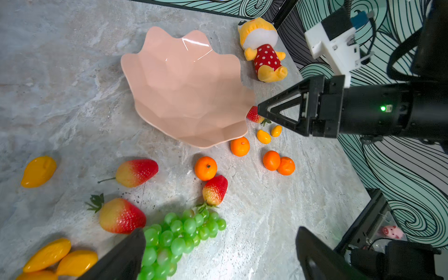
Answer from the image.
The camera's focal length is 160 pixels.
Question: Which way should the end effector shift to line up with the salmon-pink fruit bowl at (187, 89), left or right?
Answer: left

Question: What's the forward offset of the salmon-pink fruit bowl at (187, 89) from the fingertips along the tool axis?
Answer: 30.7 cm

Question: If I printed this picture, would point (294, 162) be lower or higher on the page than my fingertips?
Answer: higher

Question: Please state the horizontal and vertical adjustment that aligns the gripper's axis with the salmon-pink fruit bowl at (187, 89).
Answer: left: 7.1 cm and up: 3.1 cm

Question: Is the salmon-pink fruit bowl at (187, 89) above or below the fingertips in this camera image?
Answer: above

